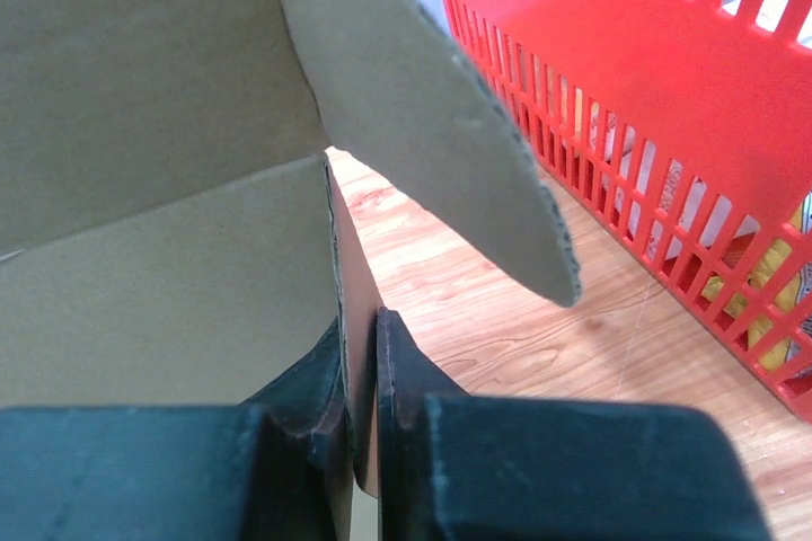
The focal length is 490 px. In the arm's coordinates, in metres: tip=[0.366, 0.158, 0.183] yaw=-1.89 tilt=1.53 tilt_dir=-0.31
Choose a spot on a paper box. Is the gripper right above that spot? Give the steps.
Paper box: at (115, 129)
Spot straight below the gripper: (433, 472)
Offset right in the picture ≈ -0.053 m
Offset up in the picture ≈ 0.040 m
Picture right, in the arm's axes = (cos(yaw), sin(yaw)) = (cos(-1.89), sin(-1.89)) = (-0.314, -0.949)
Picture up, in the arm's axes = (-sin(yaw), cos(yaw)) = (0.949, -0.314)
Move = offset right × picture right + offset up × picture up = -0.053 × (-0.314, -0.949) + 0.040 × (0.949, -0.314) = (0.055, 0.038) m
Target = tip + move = (0.366, 0.158) + (0.055, 0.038) = (0.421, 0.196) m
Length of the move = √(0.055² + 0.038²) = 0.067 m
Lined up (within 0.02 m)? 0.067 ≥ 0.02, so no
